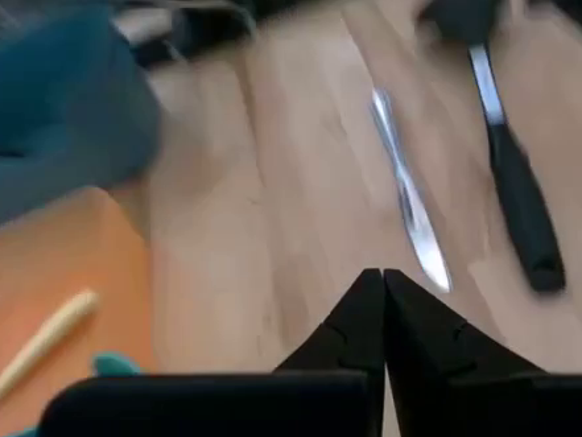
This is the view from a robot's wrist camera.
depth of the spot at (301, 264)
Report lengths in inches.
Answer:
About 13.6 inches
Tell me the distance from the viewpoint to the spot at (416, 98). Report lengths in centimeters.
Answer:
About 41.3 centimeters
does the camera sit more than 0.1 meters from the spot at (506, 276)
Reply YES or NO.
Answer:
YES
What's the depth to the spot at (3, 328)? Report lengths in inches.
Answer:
About 16.5 inches
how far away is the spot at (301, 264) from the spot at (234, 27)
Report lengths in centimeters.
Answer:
About 40.1 centimeters
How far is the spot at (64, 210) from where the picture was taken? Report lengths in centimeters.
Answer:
About 39.8 centimeters
